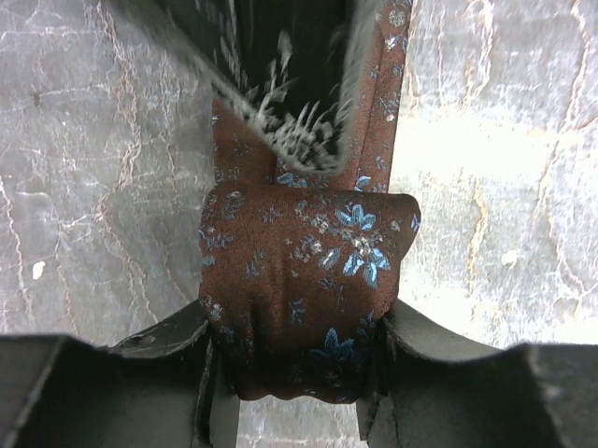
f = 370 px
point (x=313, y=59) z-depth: 70 mm
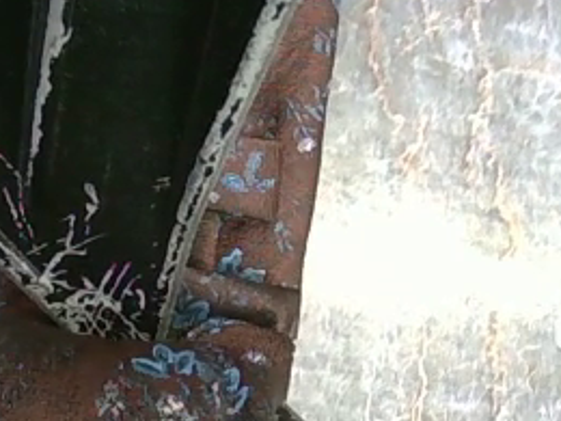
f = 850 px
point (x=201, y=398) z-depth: 111 mm
